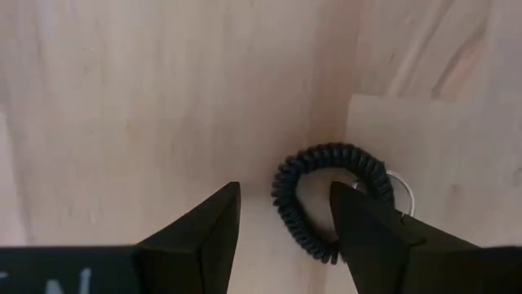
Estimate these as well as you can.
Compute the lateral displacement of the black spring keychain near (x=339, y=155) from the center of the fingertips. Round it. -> The side offset from the fingertips to the black spring keychain near (x=339, y=155) works out to 2 centimetres right.
